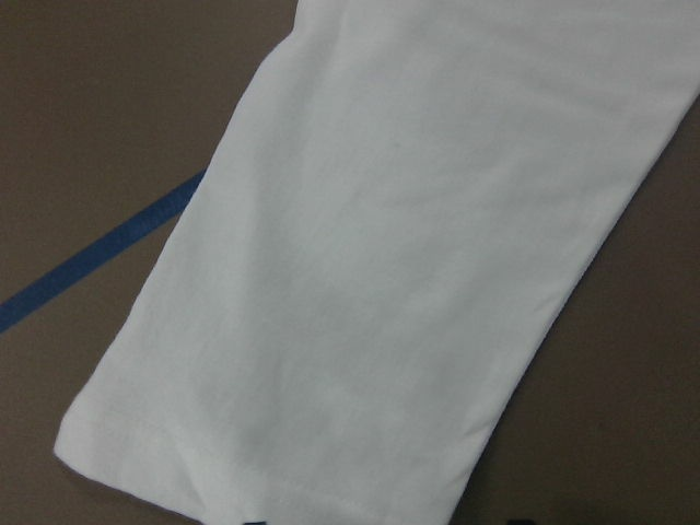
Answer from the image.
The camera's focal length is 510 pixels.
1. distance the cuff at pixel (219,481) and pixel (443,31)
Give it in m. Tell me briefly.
distance from the cuff at pixel (219,481) to pixel (443,31) is roughly 0.195 m
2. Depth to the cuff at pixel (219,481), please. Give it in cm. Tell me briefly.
Seen from the camera, the cuff at pixel (219,481) lies at a depth of 16.6 cm.
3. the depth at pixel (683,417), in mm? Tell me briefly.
The distance from the camera to pixel (683,417) is 170 mm.
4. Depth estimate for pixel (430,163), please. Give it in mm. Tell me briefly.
Pixel (430,163) appears at a camera distance of 197 mm.
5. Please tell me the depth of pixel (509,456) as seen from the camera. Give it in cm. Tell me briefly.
Looking through the camera, pixel (509,456) is about 16.8 cm away.
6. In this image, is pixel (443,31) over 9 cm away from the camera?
Yes
